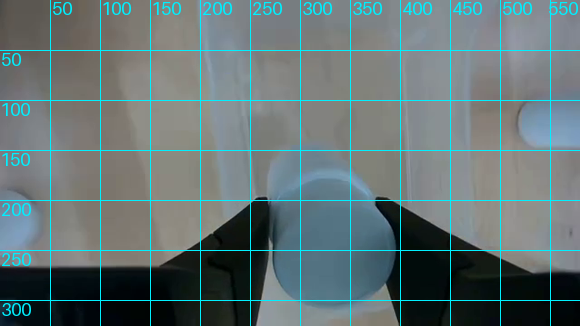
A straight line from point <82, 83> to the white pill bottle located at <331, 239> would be 19.9 cm long.
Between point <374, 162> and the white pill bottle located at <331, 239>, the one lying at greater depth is point <374, 162>.
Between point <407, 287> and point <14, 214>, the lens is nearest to point <407, 287>.
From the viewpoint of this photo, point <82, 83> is 19.0 cm away.
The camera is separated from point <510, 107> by 22.5 cm.
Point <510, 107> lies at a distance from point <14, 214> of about 36.3 cm.
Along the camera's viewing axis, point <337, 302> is 8.4 cm out.
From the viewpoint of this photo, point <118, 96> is 19.3 cm away.
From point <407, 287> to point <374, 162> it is 13.8 cm.
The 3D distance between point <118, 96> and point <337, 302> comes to 18.9 cm.
